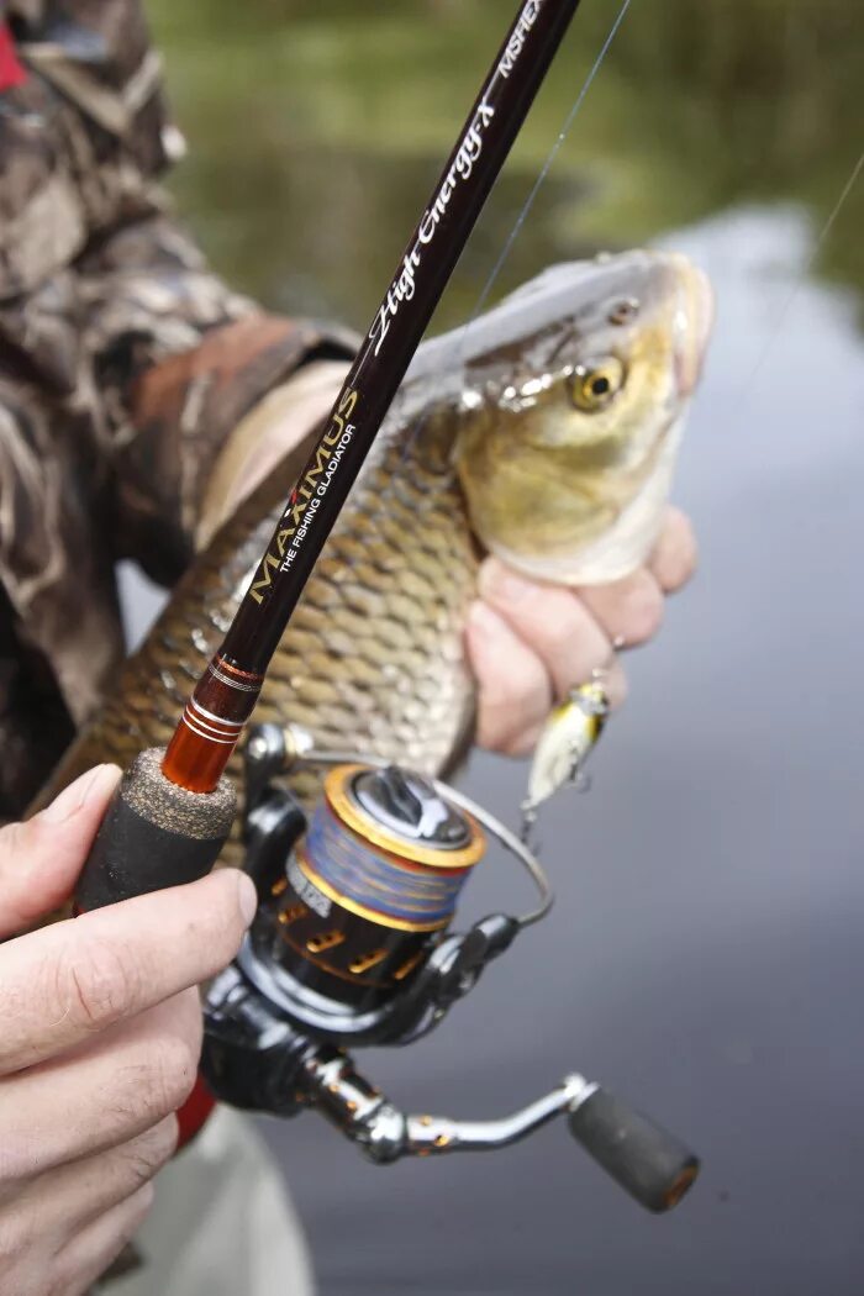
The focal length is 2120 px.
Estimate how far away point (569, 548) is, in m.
0.692
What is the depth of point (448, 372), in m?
0.689
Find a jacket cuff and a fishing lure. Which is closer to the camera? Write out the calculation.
Jacket cuff: at (203, 425), depth: about 81.1 cm
Fishing lure: at (565, 748), depth: about 63.4 cm
Depths: 63.4 < 81.1
Closer to the camera: fishing lure
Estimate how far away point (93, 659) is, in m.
0.799
